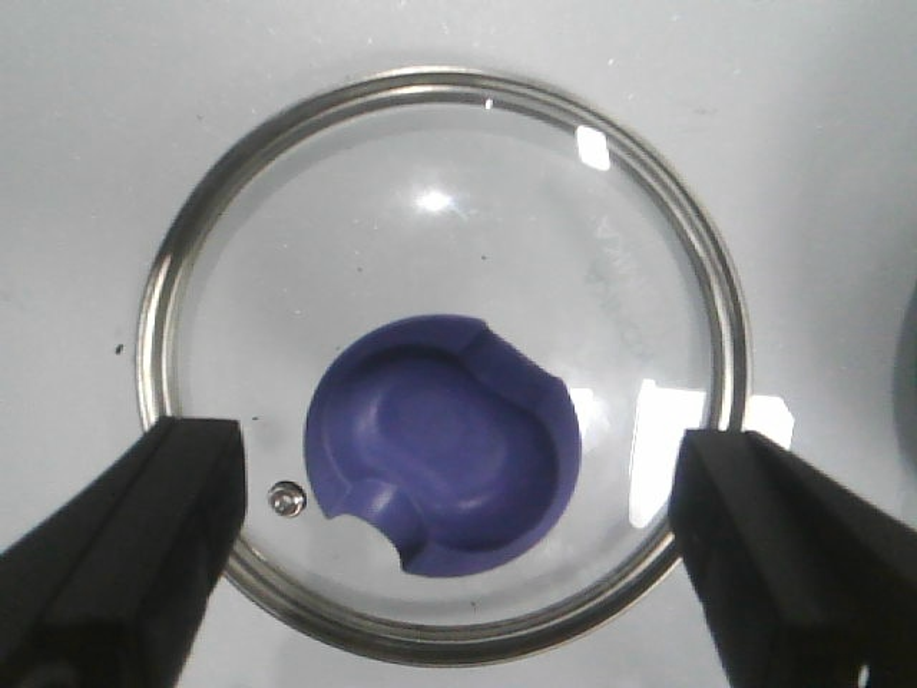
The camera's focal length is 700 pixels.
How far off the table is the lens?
Around 20.9 cm
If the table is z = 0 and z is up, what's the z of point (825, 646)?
Around 14.7 cm
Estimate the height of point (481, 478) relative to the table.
Around 5.3 cm
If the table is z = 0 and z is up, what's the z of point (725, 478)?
Around 12.2 cm
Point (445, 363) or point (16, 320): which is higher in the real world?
Point (445, 363)
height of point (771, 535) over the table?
Around 13.3 cm
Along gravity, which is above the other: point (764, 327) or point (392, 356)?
Point (392, 356)
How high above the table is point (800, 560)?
Around 13.7 cm
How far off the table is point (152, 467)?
Around 12.4 cm
